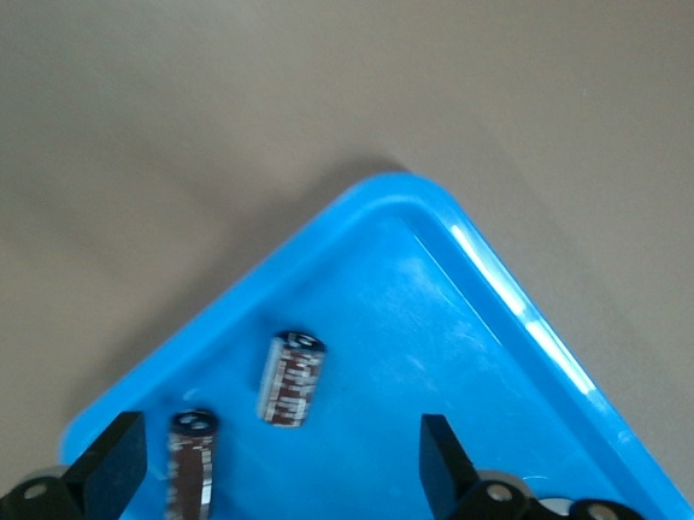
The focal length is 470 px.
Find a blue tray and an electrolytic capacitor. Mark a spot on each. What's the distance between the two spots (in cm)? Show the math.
Blue tray: pixel (427, 326), depth ≈ 26.8 cm
Electrolytic capacitor: pixel (194, 426), depth ≈ 26.3 cm
Gap in the image plane ≈ 14.4 cm
Depth gap = 26.8 - 26.3 = 0.5 cm
Straight-line distance = √(gap in the image plane² + depth gap²) = √(14.4² + 0.5²) = 14.4 cm
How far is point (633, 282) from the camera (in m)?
0.263
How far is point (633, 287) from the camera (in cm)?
26.4
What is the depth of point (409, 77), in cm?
24.4
